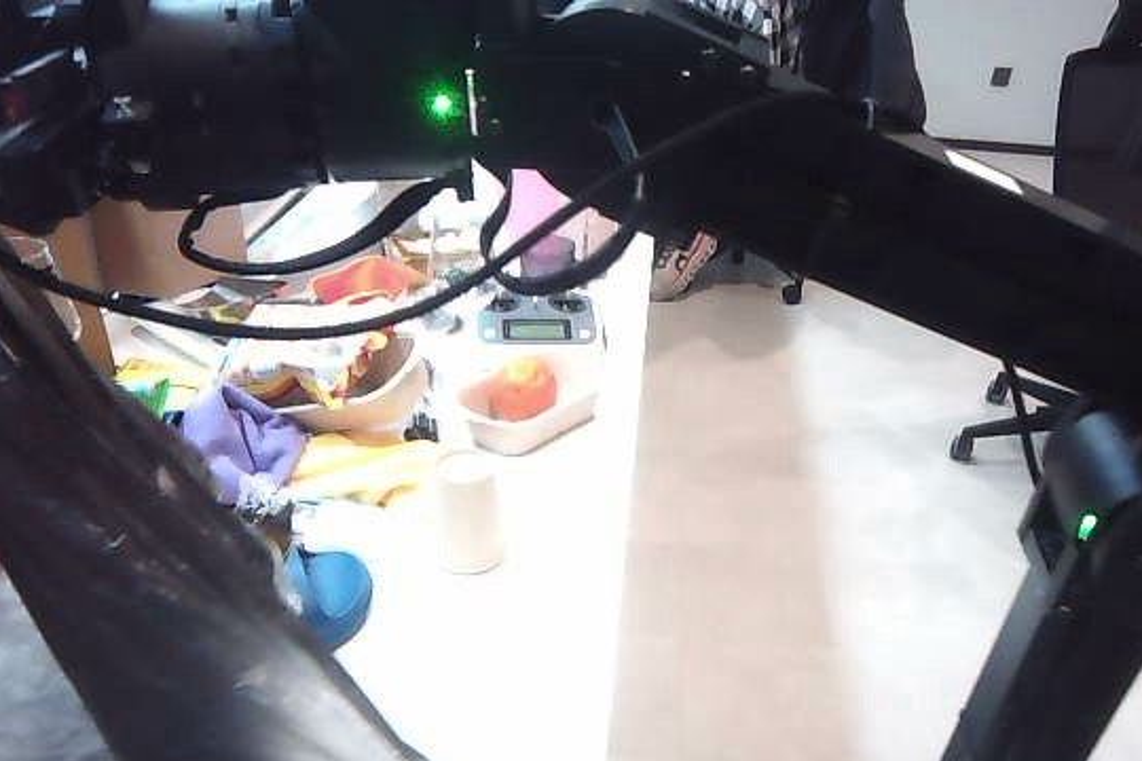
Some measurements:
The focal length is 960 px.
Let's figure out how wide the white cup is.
0.056 meters
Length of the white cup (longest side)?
0.115 meters
